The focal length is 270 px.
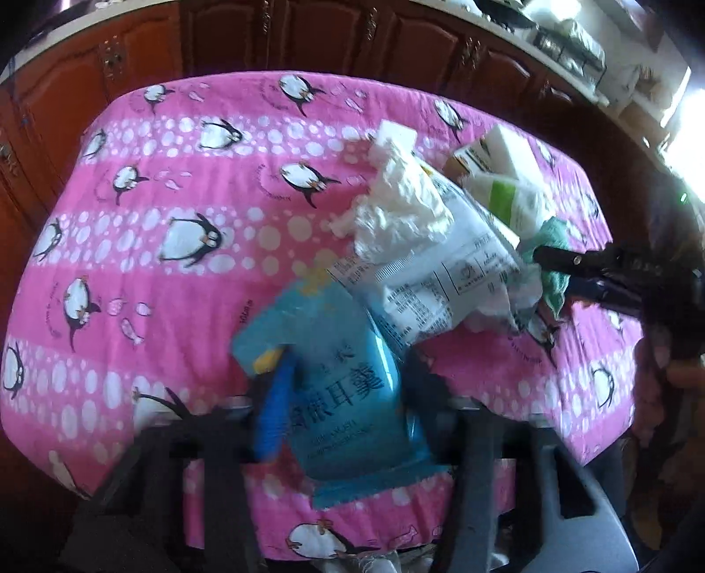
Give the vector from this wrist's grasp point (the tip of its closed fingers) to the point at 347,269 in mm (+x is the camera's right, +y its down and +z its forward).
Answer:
(0, -44, 13)

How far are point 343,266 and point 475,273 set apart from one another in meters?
0.073

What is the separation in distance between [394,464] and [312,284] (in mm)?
88

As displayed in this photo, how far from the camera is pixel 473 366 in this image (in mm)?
167

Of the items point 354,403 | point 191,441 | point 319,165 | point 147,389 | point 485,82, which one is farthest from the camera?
point 485,82

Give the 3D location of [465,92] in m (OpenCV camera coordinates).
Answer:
(0.528, -0.876, 0.902)

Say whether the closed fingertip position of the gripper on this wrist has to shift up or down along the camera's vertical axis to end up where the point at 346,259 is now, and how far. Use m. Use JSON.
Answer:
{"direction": "up", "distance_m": 0.050}

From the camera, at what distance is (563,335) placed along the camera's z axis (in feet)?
0.647

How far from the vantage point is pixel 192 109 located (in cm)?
23.3

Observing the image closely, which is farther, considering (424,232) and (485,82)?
(485,82)

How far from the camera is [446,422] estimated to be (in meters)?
0.070

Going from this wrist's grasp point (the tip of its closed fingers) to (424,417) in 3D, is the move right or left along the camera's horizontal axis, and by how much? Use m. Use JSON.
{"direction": "right", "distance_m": 0.025}

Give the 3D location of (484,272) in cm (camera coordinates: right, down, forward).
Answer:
(7.5, -0.9, 13.8)

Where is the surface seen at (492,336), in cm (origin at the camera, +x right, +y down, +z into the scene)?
(10.8, 3.6, 18.2)

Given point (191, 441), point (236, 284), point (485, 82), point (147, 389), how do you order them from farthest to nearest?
1. point (485, 82)
2. point (236, 284)
3. point (147, 389)
4. point (191, 441)

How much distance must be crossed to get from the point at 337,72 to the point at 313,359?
3.884 feet

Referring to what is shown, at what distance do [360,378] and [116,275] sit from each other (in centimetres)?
19.5

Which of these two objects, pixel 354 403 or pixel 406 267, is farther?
pixel 406 267

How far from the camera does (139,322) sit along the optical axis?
141 mm

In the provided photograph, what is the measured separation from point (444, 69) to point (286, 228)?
3.813 ft

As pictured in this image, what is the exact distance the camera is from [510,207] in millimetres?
211

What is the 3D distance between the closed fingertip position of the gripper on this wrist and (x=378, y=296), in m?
0.035

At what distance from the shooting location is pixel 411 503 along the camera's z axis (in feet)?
0.389

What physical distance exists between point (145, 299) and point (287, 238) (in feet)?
0.376

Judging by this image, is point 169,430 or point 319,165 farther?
point 319,165

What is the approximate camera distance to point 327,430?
0.101 m

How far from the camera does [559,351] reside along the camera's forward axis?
187 millimetres
